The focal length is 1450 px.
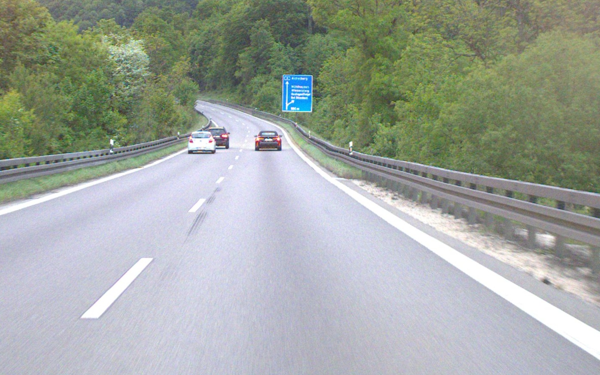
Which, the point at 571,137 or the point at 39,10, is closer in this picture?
the point at 571,137

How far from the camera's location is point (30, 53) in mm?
76419

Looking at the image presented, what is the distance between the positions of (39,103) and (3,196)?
78.4 ft

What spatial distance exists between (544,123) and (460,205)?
3174 centimetres

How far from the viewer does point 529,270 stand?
17.5 metres

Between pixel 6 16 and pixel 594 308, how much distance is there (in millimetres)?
61706

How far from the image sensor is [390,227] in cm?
2491

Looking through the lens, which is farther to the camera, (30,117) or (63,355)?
(30,117)

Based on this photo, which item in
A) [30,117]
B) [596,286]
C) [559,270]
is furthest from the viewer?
[30,117]

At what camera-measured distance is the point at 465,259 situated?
1885cm

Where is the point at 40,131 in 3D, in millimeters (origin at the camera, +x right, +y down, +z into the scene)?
(-10822, -2295, 60443)

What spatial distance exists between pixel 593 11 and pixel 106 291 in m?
63.0

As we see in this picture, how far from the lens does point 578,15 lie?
240 feet

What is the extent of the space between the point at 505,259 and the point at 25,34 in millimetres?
57224

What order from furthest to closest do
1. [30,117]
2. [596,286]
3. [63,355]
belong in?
[30,117] > [596,286] > [63,355]

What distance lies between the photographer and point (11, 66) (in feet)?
230

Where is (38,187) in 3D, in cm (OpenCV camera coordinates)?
(-674, 0, 3735)

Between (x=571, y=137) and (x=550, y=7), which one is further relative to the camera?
(x=550, y=7)

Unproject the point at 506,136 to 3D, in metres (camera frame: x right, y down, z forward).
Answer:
(8.80, -2.15, 62.22)

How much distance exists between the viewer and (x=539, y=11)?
77.8 meters

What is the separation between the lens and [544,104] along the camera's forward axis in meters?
61.2

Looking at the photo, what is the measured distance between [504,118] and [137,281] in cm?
5102

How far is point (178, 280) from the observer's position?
15784 millimetres
